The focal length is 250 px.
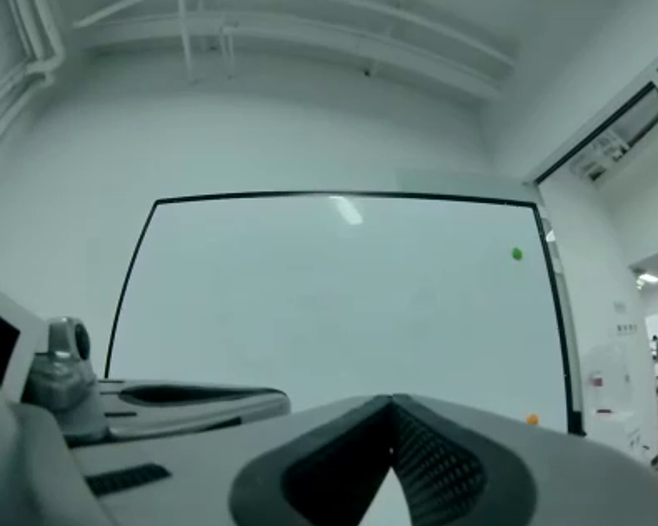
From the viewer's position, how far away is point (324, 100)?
158.7 centimetres

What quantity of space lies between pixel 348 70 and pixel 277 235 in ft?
6.201

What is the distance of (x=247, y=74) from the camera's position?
5.268 feet

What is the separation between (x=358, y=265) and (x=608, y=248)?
3.021 m

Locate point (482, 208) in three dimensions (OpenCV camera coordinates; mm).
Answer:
(397, -148, 571)

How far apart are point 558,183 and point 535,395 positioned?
9.290ft

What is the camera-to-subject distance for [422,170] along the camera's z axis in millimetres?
1334

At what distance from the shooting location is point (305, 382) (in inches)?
19.27

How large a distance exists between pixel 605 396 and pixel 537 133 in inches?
76.46

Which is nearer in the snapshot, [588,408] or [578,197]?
[588,408]

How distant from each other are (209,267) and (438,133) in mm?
1760

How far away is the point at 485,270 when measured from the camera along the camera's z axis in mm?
507

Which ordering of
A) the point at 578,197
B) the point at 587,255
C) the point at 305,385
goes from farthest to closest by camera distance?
the point at 578,197
the point at 587,255
the point at 305,385

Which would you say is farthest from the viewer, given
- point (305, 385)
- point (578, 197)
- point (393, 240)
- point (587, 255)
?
point (578, 197)

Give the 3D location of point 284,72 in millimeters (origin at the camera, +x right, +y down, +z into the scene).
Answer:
(-399, -1400, 1656)

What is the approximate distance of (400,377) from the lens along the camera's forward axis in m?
0.459

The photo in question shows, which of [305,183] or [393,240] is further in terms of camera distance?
[305,183]

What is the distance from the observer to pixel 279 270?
59.9cm

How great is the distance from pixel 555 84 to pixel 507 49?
712 mm

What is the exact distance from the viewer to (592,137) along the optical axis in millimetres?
782

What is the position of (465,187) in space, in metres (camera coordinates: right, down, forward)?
(0.755, -0.442, 1.244)

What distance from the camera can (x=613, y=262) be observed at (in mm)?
1551

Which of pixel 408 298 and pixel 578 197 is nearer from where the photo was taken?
pixel 408 298
